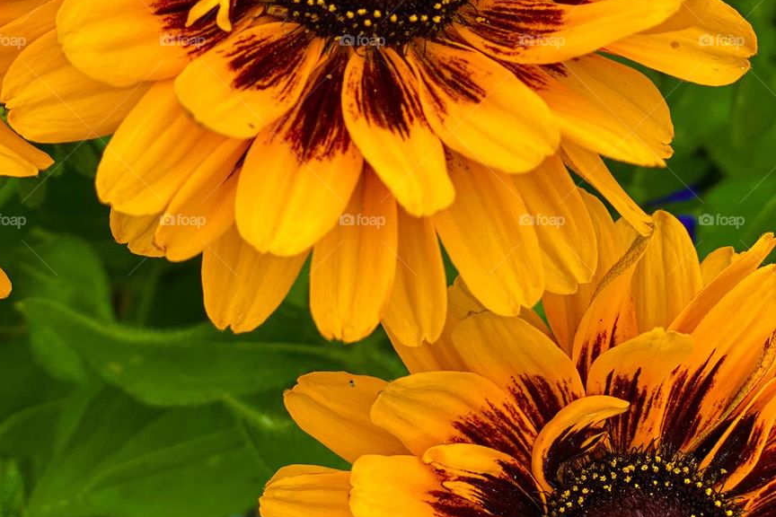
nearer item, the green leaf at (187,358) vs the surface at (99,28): the surface at (99,28)
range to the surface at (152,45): 23.4 cm
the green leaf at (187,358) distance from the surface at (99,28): 7.0 cm
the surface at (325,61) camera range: 25.1 cm
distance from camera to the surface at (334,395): 24.7 cm
